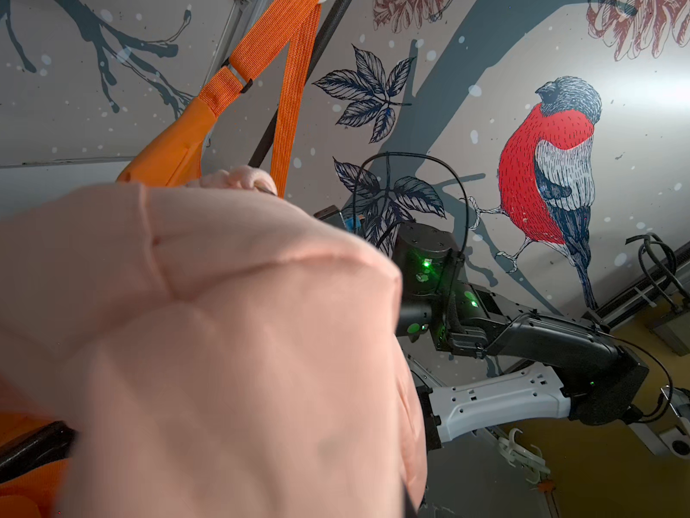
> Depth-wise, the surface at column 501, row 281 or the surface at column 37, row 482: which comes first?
surface at column 37, row 482
